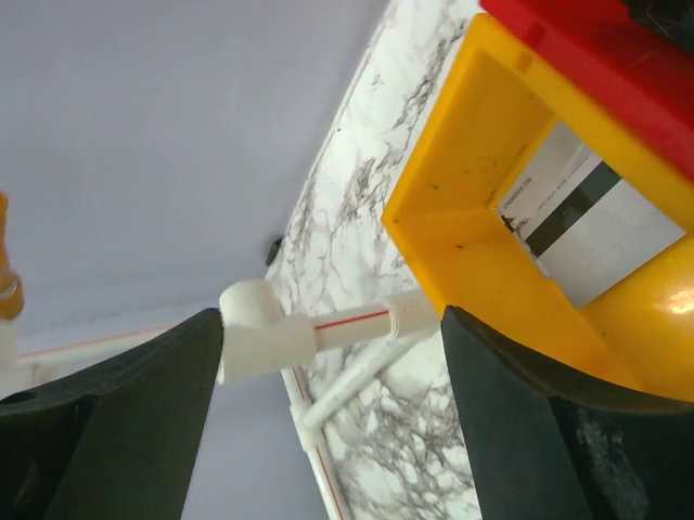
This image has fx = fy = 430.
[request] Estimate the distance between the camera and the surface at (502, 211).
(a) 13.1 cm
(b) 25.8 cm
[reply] (b) 25.8 cm
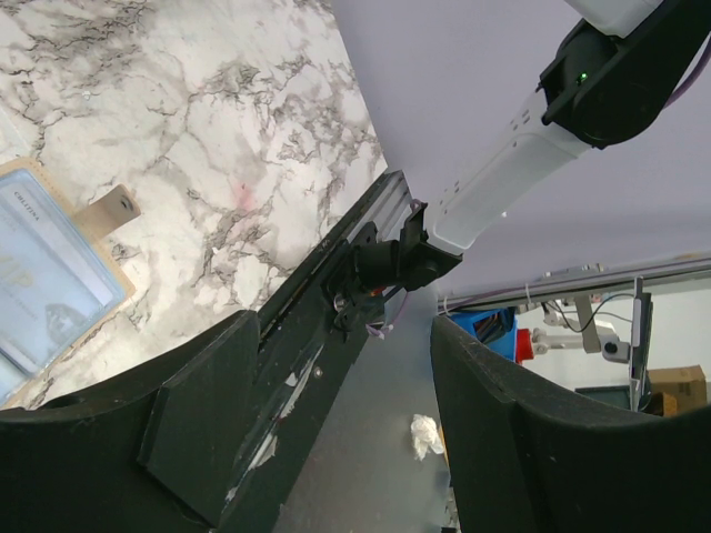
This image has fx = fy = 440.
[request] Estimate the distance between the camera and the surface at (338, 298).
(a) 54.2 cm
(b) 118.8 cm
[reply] (a) 54.2 cm
